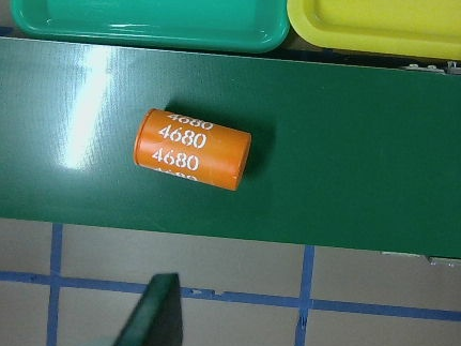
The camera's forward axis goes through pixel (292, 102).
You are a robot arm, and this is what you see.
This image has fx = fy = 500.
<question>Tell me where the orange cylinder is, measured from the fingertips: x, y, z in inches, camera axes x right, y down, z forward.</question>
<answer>[-3.9, -1.0, 8.7]</answer>
